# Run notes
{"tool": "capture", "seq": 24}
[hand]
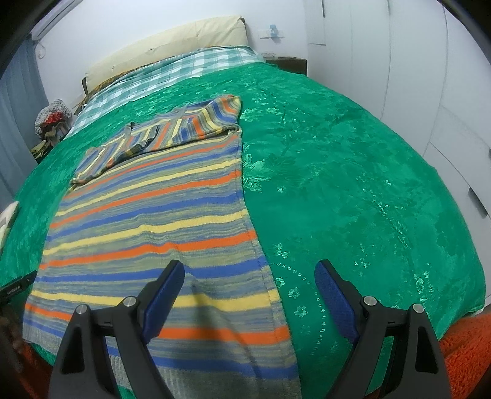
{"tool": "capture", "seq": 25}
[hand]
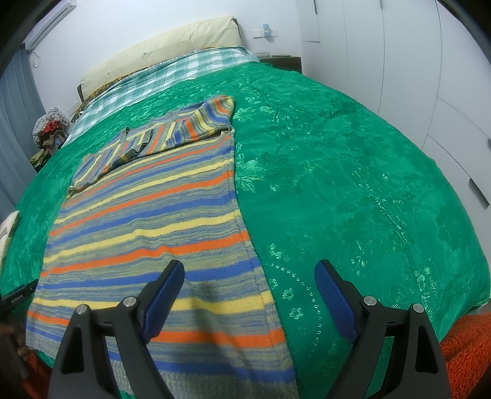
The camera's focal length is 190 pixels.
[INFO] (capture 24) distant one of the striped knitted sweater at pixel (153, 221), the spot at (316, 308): the striped knitted sweater at pixel (153, 221)
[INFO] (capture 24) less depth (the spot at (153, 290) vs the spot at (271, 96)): the spot at (153, 290)
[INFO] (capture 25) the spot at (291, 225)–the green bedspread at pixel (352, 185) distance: 8 centimeters
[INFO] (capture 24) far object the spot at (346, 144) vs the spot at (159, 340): the spot at (346, 144)
